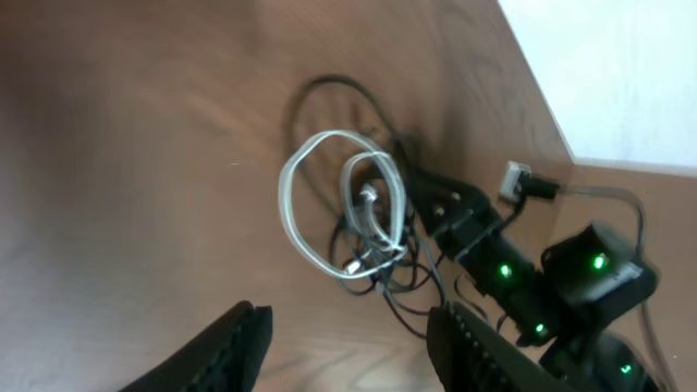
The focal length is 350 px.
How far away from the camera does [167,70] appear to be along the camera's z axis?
0.233 m

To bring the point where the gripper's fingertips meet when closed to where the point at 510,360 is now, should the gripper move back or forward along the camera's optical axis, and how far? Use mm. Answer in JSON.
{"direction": "back", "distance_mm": 31}

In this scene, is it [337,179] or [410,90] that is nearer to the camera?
[337,179]

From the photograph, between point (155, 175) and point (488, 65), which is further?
point (488, 65)

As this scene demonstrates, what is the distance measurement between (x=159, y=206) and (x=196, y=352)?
0.210 m

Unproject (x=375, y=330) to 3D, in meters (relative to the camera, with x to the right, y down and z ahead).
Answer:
(0.032, 0.177, 0.466)

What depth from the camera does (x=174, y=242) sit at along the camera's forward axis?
0.258 m

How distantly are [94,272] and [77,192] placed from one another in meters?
0.054

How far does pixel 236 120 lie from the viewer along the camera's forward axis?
274 mm

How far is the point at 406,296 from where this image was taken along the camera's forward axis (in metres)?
0.506

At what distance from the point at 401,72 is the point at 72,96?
12.10 inches

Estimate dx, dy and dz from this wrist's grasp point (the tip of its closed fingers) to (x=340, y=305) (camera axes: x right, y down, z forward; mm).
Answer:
(-12, 91, 311)

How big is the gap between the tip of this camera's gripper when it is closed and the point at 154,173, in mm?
202

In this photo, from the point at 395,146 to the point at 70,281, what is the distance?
32.6 centimetres

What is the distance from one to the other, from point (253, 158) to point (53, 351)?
0.180 m

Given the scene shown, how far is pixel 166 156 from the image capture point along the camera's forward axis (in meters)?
0.242

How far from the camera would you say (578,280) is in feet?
0.971

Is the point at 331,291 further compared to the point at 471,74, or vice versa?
the point at 471,74

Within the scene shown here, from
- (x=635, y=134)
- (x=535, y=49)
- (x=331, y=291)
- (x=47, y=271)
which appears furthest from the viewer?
(x=635, y=134)

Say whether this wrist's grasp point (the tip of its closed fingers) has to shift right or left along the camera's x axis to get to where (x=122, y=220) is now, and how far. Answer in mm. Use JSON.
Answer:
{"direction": "left", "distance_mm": 150}

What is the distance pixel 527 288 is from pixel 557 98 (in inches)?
22.29

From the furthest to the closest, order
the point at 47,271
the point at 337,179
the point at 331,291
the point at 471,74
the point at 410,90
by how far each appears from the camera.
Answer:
the point at 471,74 > the point at 410,90 > the point at 331,291 > the point at 337,179 > the point at 47,271

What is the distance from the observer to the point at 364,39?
35.2cm

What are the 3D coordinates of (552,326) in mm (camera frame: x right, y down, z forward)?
(185, 119, 321)

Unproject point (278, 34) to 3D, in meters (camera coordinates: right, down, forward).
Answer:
(-0.059, -0.131, 0.284)

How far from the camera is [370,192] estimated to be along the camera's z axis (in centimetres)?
38.5

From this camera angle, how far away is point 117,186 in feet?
0.737
